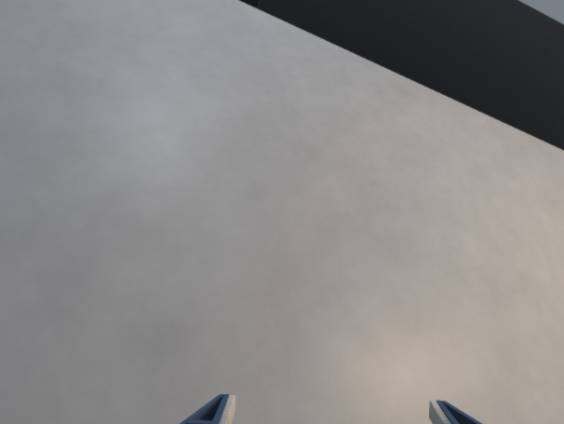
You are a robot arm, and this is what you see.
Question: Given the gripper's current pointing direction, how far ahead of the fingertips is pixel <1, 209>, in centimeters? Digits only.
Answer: 23.8

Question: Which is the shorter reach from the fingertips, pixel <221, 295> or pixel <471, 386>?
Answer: pixel <221, 295>

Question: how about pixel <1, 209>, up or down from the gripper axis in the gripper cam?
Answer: up

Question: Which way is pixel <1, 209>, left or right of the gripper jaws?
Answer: left

